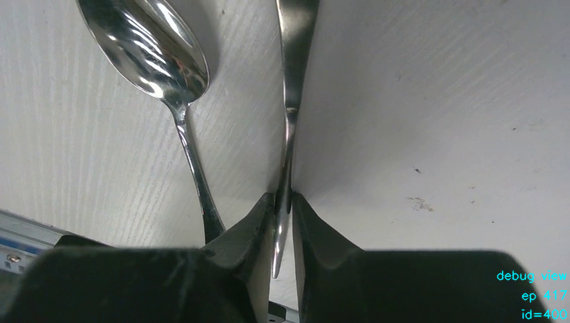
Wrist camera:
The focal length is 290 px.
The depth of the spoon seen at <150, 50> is 0.092 m.
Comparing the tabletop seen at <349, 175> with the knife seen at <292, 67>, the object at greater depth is the tabletop.
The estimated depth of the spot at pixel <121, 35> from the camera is 0.088 m.
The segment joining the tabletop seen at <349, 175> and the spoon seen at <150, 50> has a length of 0.095 m.
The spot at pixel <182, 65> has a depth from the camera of 0.096 m.
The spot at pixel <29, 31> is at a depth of 0.102 m.
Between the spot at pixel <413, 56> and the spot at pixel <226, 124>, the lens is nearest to the spot at pixel <413, 56>.
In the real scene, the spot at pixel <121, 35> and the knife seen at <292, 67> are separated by 0.054 m, point to point.
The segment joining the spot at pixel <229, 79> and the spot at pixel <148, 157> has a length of 0.064 m.
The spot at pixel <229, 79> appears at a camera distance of 0.108 m.
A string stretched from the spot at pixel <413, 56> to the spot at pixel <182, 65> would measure 0.076 m.
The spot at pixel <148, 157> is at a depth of 0.142 m.
